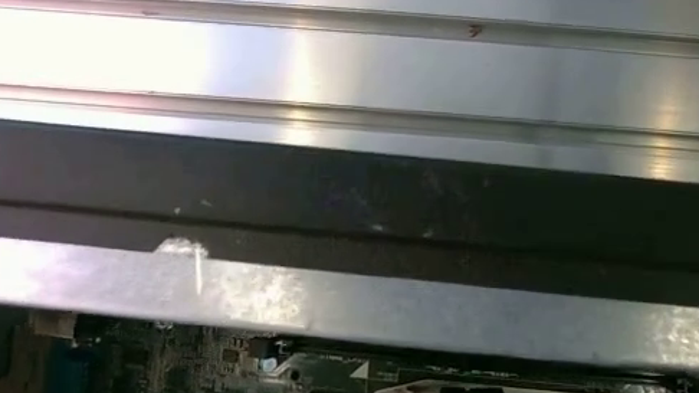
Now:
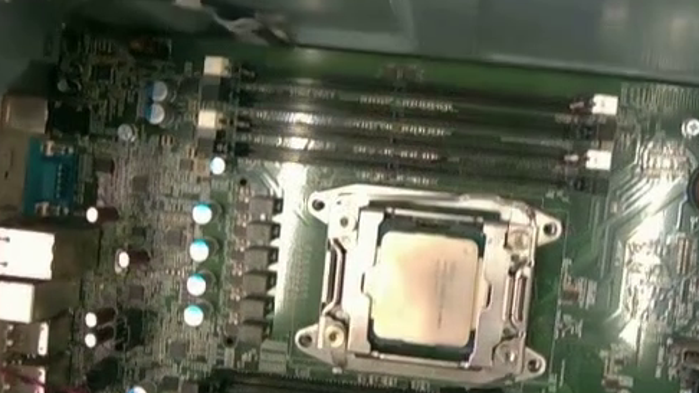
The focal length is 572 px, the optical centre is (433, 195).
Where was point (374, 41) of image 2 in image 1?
hidden
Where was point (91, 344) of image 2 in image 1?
out of view
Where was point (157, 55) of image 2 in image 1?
hidden
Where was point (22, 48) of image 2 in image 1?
hidden
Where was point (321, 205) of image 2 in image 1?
out of view
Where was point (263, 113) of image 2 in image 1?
hidden
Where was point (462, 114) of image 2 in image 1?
hidden
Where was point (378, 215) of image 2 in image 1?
out of view
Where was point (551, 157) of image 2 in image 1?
hidden
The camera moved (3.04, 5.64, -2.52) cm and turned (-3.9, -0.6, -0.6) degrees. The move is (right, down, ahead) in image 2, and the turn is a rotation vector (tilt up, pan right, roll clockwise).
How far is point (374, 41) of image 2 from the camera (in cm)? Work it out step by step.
Same point in image 1: hidden, so can't triangulate
Depth by eye ≈ 22.0 cm
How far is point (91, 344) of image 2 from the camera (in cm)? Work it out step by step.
Same point in image 1: out of view, so can't triangulate
Depth by eye ≈ 22.8 cm
